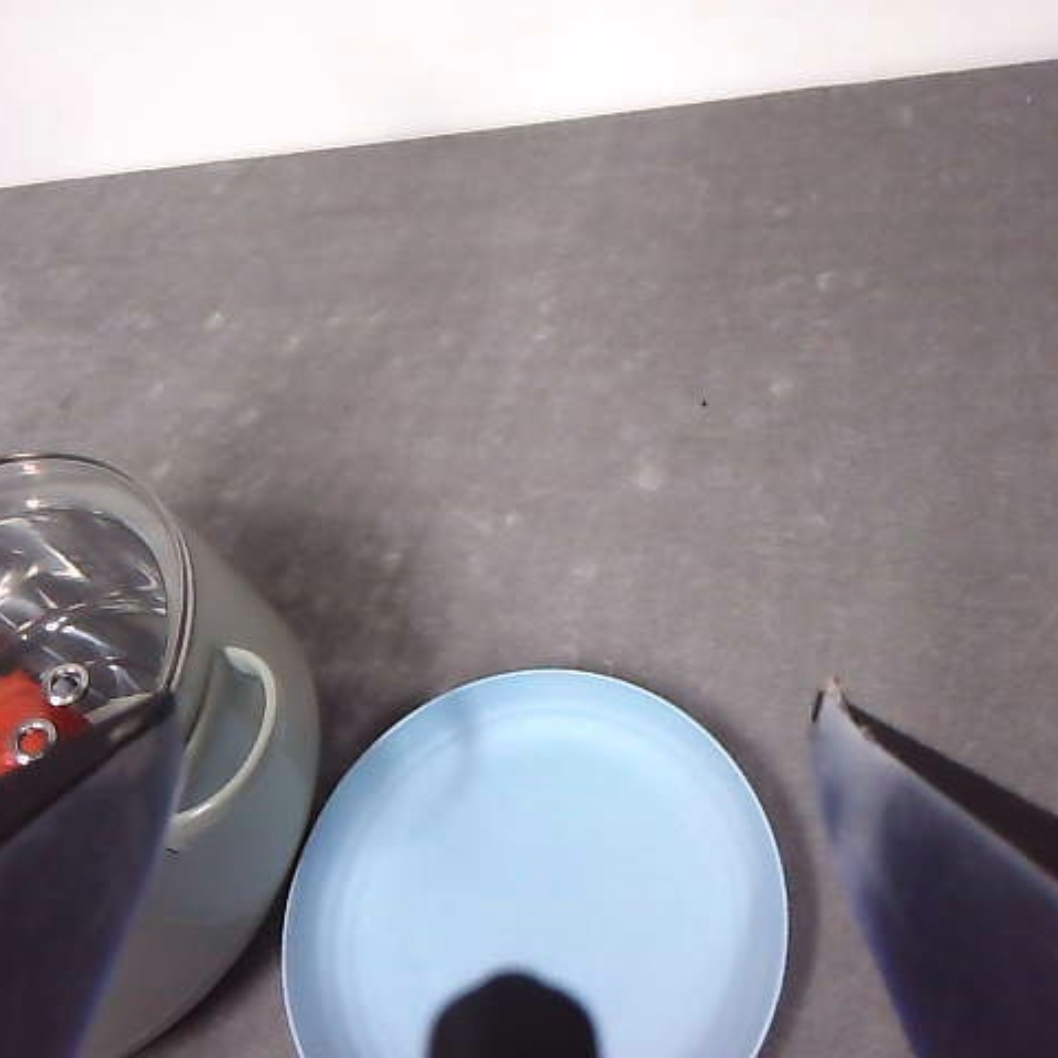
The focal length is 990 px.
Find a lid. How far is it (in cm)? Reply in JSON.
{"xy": [3, 605], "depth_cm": 47.3}
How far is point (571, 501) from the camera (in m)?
0.526
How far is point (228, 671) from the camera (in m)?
0.375
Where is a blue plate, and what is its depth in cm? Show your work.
Position in the image: (552, 827)
Edge pixels: (300, 864), (779, 864)
Apparent size = 779 - 300 = 479 px
Physical size: about 19.5 cm
Distance = focal length * physical size / apparent size = 990 * 19.5 / 479 = 40.3 cm
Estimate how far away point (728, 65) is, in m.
0.685
